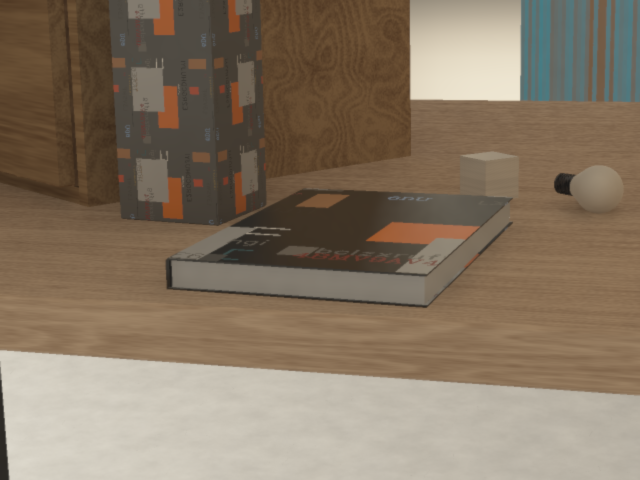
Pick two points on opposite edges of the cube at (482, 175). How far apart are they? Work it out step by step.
Real size ≈ 3.9 cm
Edge pixels: (460, 175), (518, 175)
Size in the image = 518 − 460 = 58 px
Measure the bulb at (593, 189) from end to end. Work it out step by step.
Real size ≈ 3.4 cm
Edge pixels: (569, 195), (622, 184)
Size in the image = √((622 − 569)² + (195 − 184)²) = 54 px
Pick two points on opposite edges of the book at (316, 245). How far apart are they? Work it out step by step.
Real size ≈ 15.5 cm
Edge pixels: (202, 241), (482, 252)
Size in the image = √((482 − 202)² + (252 − 241)²) = 280 px
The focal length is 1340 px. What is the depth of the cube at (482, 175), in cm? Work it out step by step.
Depth = focal length × real size / size in the image = 1340 × 3.9 / 58 = 90.1 cm
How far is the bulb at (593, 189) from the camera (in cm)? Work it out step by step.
Depth = focal length × real size / size in the image = 1340 × 3.4 / 54 = 84.4 cm
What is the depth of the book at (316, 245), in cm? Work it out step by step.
Depth = focal length × real size / size in the image = 1340 × 15.5 / 280 = 74.2 cm
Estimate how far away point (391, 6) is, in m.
1.045
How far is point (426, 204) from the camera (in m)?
0.800
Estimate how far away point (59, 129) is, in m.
0.899
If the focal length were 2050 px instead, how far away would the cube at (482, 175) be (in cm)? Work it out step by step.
Depth = focal length × real size / size in the image = 2050 × 3.9 / 58 = 137.8 cm
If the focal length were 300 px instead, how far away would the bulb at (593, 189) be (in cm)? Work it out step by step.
Depth = focal length × real size / size in the image = 300 × 3.4 / 54 = 18.9 cm
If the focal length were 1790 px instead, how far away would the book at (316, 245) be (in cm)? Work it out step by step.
Depth = focal length × real size / size in the image = 1790 × 15.5 / 280 = 99.1 cm
